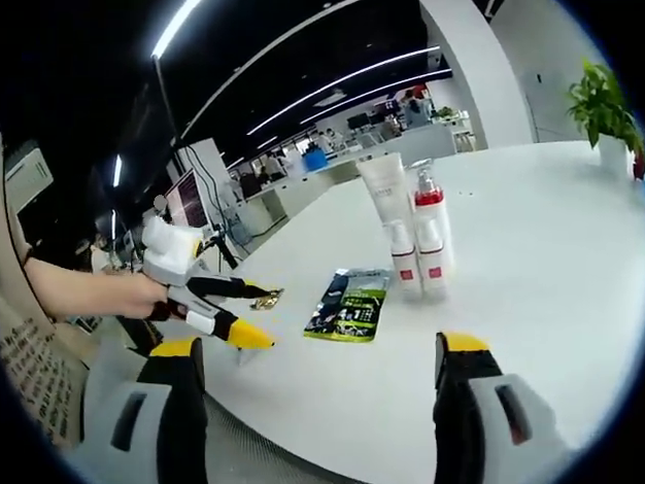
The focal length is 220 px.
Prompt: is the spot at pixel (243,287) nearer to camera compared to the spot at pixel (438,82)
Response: yes

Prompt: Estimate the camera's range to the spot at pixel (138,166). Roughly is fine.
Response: From where the picture was taken, the spot at pixel (138,166) is about 57 centimeters away.

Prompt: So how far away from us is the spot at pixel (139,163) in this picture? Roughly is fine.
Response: In camera coordinates, the spot at pixel (139,163) has a depth of 56 centimeters.

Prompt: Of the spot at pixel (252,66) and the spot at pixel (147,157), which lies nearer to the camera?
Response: The nearer to the camera, of the spot at pixel (252,66) and the spot at pixel (147,157), is the spot at pixel (147,157).

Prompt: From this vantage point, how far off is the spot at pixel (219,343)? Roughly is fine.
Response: In camera coordinates, the spot at pixel (219,343) has a depth of 35 centimeters.

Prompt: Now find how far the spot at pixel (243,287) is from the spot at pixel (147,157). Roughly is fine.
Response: The spot at pixel (147,157) and the spot at pixel (243,287) sit about 63 centimeters from each other.

